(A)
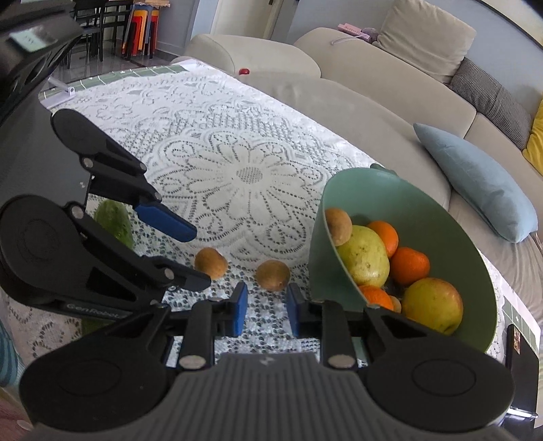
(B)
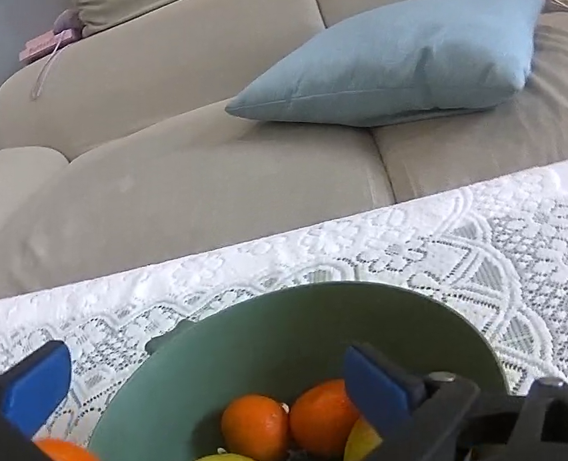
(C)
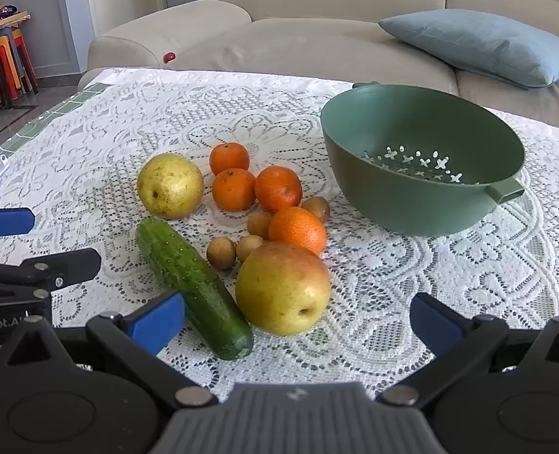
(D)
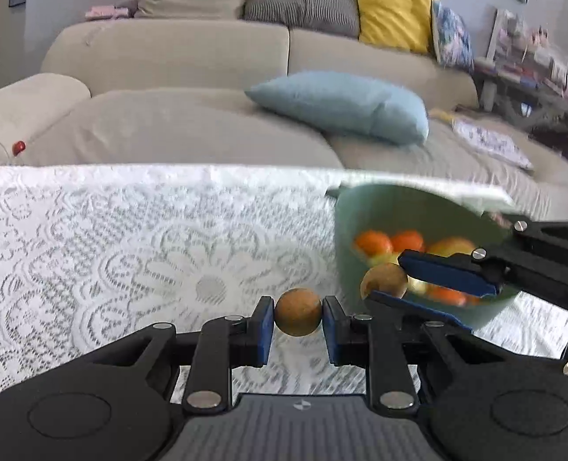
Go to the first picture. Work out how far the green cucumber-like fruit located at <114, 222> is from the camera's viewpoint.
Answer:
6.6 in
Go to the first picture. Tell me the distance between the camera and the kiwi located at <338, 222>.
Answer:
6.8 in
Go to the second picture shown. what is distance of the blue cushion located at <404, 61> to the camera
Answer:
23.5 in
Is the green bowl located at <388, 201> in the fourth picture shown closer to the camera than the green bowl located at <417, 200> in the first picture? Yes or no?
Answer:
no
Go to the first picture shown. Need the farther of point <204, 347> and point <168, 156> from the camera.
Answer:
point <168, 156>
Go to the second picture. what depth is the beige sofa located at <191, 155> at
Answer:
30.6 in
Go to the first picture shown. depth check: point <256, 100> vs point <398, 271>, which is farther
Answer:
point <256, 100>
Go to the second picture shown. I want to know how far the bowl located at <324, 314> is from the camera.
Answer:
11.0 in
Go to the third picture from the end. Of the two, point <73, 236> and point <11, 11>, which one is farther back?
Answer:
point <11, 11>
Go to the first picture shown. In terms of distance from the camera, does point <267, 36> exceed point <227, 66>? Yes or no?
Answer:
yes
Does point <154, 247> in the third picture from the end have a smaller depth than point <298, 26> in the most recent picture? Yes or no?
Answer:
yes
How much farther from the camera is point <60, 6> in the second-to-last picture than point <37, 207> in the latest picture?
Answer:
52.5 in
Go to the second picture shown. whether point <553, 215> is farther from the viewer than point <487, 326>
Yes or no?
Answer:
yes
